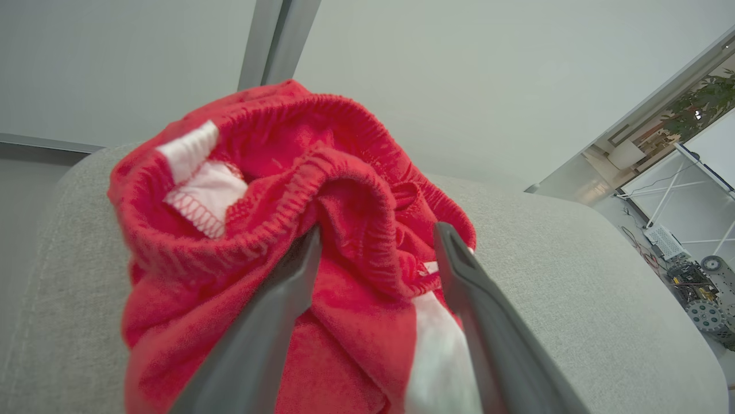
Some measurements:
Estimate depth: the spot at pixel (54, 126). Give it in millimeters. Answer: about 423 millimeters
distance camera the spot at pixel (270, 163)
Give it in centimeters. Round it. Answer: about 11 centimeters
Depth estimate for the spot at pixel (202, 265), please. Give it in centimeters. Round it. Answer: about 8 centimeters
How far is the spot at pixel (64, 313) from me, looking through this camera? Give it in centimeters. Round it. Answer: about 14 centimeters
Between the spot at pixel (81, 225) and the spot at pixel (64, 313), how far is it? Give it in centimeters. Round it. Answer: about 6 centimeters
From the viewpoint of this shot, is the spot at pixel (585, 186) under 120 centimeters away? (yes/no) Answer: no
